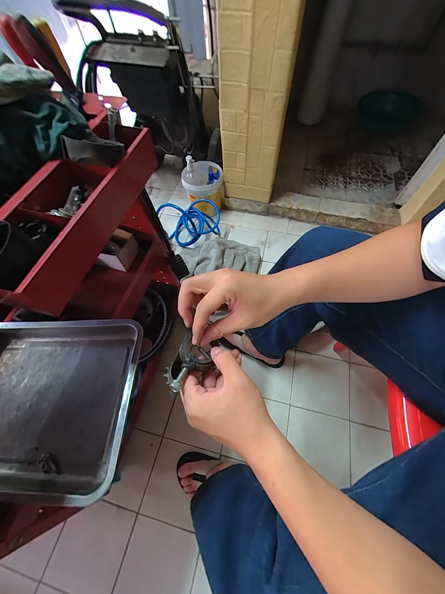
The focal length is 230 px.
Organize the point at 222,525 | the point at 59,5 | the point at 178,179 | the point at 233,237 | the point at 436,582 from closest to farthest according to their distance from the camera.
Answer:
the point at 436,582 → the point at 222,525 → the point at 59,5 → the point at 233,237 → the point at 178,179

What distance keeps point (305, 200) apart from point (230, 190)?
0.378 meters

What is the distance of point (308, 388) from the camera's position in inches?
31.49

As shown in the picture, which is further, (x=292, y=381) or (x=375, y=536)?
(x=292, y=381)

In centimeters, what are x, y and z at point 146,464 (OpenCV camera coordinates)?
(-23.7, 52.7, 70.9)

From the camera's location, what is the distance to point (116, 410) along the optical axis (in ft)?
1.380

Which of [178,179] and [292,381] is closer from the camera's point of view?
[292,381]

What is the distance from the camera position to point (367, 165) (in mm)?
1260

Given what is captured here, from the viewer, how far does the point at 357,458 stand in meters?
0.690

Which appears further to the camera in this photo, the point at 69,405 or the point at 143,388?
the point at 143,388

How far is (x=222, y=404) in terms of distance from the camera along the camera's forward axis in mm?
240

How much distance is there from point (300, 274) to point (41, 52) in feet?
1.591

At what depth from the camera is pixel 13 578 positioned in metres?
0.588

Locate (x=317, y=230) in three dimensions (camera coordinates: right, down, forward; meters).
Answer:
(0.188, -0.131, 0.450)

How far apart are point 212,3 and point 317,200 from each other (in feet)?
2.832

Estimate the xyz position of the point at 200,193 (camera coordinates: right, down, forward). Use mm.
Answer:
(-98, -477, 1054)

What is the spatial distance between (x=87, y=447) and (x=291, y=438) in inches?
23.68

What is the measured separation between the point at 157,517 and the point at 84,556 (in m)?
0.206

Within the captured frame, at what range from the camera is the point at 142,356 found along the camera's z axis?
0.733 metres

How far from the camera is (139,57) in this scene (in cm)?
74.0

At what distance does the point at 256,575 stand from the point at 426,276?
1.423 feet

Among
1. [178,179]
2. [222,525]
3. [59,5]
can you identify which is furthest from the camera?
[178,179]

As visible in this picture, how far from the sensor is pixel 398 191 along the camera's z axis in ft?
3.794
